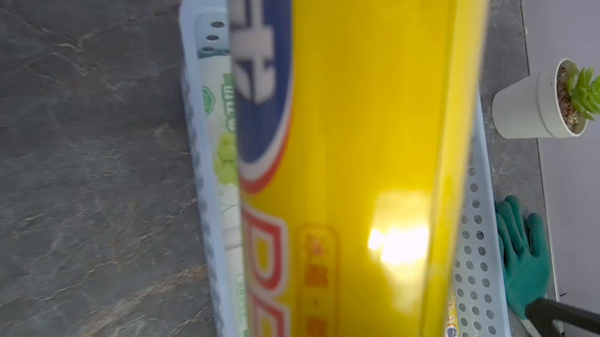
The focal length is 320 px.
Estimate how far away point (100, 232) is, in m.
0.21
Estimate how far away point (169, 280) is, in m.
0.23
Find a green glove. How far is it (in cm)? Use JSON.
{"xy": [523, 241], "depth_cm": 43.9}
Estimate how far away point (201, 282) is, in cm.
24.3
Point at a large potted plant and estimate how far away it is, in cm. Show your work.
Location: (548, 107)
Edge pixels: (537, 74), (568, 137)
Apparent size = √((568 - 537)² + (137 - 74)²) = 70 px
True size ≈ 8.2 cm
Distance from the camera = focal length · true size / apparent size = 320 · 8.2 / 70 = 37.5 cm
